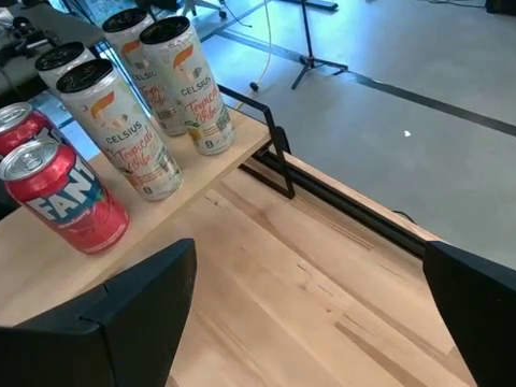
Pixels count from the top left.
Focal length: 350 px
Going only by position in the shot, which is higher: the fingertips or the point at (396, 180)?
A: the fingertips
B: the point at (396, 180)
B
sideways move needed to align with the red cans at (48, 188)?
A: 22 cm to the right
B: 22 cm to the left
B
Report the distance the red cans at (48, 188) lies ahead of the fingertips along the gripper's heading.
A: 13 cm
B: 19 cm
B
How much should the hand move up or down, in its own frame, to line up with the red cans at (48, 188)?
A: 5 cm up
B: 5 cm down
B
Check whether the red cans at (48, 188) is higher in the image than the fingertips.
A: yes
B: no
A
